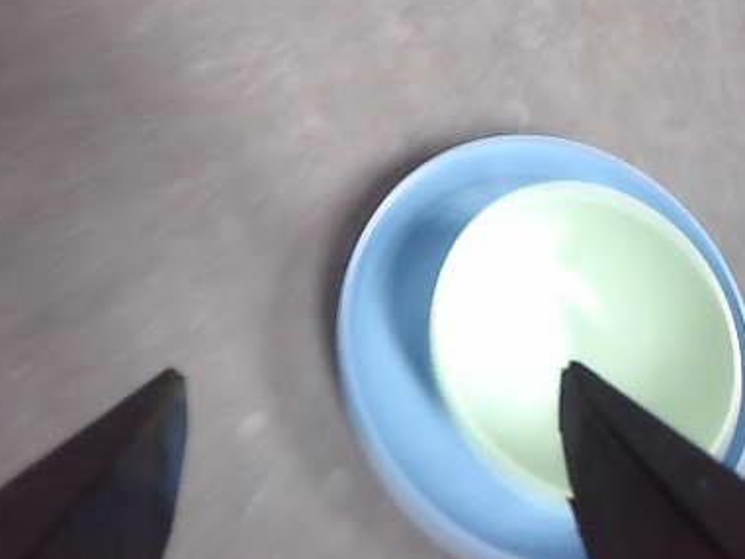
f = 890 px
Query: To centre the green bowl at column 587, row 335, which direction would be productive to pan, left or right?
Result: right
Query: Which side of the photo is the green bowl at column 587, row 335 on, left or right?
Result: right
